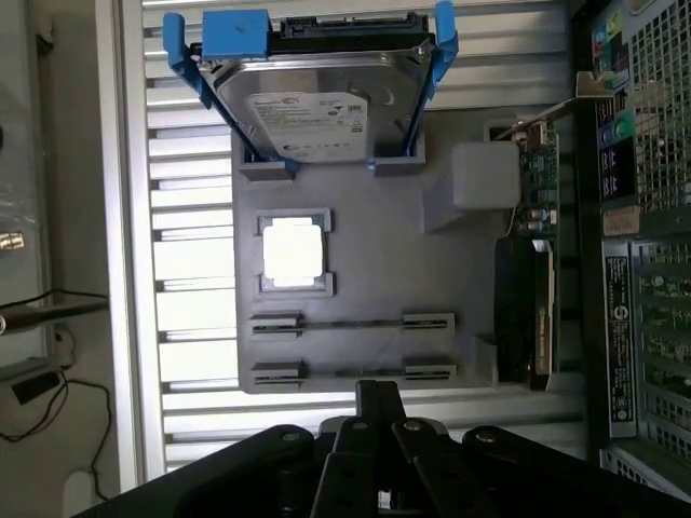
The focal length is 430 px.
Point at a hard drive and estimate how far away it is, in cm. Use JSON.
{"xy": [320, 107], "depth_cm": 21.6}
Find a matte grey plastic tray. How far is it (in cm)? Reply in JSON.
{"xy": [432, 270], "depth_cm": 31.7}
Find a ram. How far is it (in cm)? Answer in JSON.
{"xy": [350, 372], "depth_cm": 31.9}
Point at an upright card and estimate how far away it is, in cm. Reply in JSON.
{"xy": [527, 313], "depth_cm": 25.2}
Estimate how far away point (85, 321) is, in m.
1.191
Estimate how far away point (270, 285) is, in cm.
31.2
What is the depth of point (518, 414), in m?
0.321
